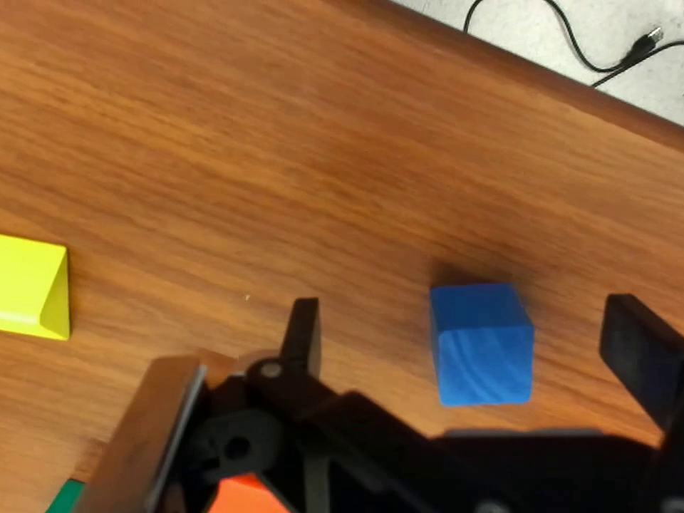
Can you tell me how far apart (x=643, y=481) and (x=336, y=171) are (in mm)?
125

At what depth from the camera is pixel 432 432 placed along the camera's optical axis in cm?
21.2

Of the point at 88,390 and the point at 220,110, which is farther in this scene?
the point at 88,390

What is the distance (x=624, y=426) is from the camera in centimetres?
20.3

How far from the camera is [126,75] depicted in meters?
0.166

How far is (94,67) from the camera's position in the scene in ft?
0.545

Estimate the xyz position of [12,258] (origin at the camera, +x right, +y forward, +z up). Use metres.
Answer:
(-0.111, 0.184, -0.001)

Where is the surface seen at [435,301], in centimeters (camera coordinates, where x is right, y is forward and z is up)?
(3.1, 17.1, -1.5)

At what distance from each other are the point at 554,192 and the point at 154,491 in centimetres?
14.2

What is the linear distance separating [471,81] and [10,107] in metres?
0.146

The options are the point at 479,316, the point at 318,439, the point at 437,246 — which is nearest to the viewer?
the point at 318,439

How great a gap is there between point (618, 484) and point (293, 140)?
0.425ft

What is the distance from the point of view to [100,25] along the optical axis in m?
0.161

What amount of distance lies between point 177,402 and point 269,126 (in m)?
0.096

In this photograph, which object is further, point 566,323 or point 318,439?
point 566,323

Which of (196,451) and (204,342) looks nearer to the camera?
(196,451)

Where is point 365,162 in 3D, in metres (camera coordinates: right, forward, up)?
(0.008, 0.170, 0.031)

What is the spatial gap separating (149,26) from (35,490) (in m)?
0.206

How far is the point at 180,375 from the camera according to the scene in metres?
0.110

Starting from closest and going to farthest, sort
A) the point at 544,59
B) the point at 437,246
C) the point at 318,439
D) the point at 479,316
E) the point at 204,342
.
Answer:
the point at 318,439 → the point at 479,316 → the point at 437,246 → the point at 204,342 → the point at 544,59

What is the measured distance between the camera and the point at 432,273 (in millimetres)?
183

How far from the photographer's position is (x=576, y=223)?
0.171 m

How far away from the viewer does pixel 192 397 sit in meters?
0.105
